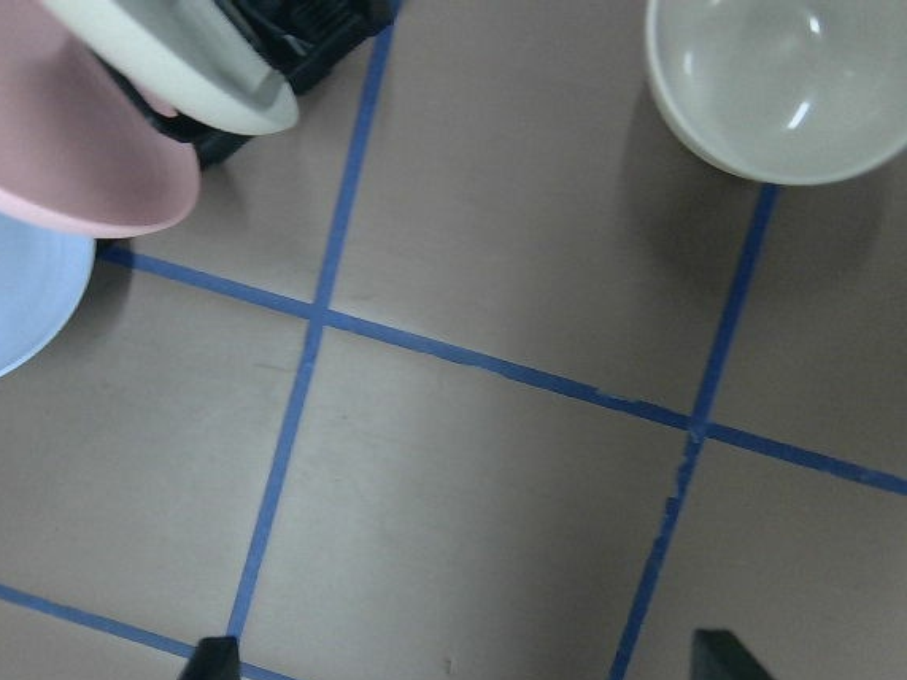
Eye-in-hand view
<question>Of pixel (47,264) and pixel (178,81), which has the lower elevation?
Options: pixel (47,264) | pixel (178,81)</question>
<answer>pixel (47,264)</answer>
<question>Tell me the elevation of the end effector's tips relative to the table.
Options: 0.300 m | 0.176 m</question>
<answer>0.300 m</answer>
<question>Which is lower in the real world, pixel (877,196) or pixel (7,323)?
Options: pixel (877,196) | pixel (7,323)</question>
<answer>pixel (877,196)</answer>
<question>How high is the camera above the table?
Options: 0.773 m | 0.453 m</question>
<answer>0.453 m</answer>
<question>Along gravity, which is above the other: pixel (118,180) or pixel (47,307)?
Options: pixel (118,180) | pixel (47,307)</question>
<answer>pixel (118,180)</answer>
